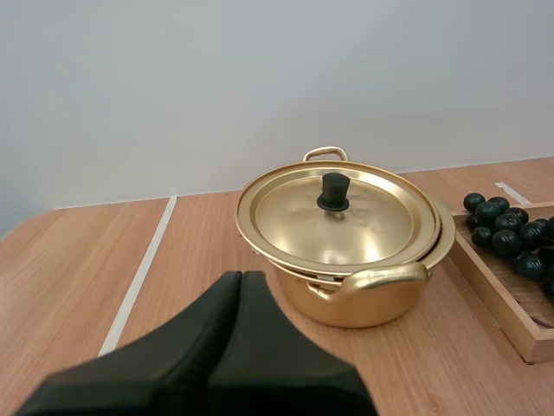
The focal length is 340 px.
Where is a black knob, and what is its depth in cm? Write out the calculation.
Position in the image: (333, 191)
Opposite edges: (332, 211), (334, 172)
Size in the image = √((334 − 332)² + (211 − 172)²) = 39 px
Actual size ≈ 3.3 cm
Depth = focal length × actual size ÷ size in the image = 340 × 3.3 ÷ 39 = 28.8 cm
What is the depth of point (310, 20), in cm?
39.1
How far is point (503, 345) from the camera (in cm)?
24.8
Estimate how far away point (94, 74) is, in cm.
41.0
